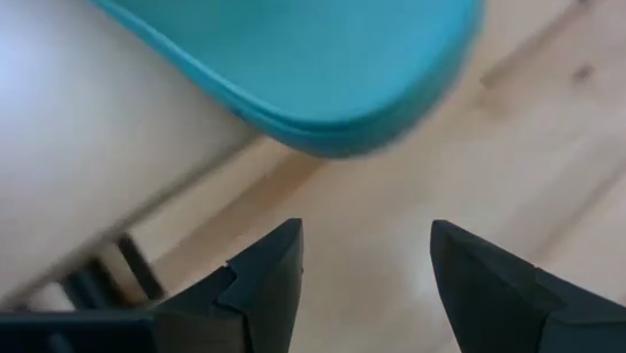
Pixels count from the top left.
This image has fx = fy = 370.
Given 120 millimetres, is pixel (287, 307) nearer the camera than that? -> Yes
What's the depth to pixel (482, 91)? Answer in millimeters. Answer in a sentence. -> From where the picture was taken, pixel (482, 91) is about 280 millimetres away.
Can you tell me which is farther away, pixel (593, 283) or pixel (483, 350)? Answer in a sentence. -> Between pixel (593, 283) and pixel (483, 350), the greater distance from the camera belongs to pixel (593, 283).
